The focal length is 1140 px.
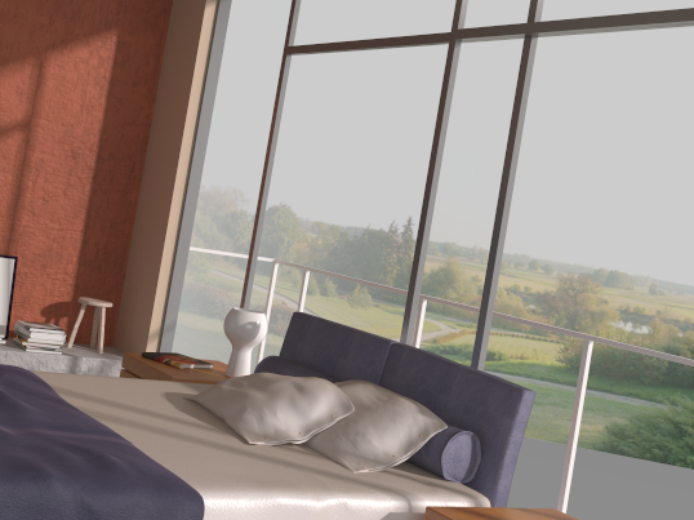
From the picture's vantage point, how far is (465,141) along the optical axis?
79.6ft

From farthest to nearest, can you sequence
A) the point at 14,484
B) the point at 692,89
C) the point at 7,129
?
the point at 692,89 > the point at 7,129 > the point at 14,484

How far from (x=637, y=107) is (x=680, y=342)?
490cm

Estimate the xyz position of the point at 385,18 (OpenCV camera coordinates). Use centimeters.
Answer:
(82, -520, 2444)

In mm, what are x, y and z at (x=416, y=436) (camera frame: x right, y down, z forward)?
(249, 640, 4230)

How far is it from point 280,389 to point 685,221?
2062 cm

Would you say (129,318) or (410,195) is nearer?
(129,318)

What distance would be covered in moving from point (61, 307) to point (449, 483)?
450 centimetres

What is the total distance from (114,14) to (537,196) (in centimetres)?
1718

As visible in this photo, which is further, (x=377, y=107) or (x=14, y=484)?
(x=377, y=107)

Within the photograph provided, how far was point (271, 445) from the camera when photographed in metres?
4.25

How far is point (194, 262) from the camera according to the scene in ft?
82.0

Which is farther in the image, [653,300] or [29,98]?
[653,300]

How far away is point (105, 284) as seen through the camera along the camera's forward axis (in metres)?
8.11

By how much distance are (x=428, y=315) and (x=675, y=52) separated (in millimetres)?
7494

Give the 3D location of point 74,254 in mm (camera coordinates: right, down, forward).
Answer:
(-1909, -36, 7954)

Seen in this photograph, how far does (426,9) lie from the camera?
24.3 meters

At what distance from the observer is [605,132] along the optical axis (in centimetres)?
2395

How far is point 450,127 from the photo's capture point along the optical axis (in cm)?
2431

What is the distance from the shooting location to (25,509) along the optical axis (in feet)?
10.2

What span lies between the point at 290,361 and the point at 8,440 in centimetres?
193

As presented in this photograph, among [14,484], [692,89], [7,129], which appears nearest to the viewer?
[14,484]

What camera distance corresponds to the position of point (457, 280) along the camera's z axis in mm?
24339
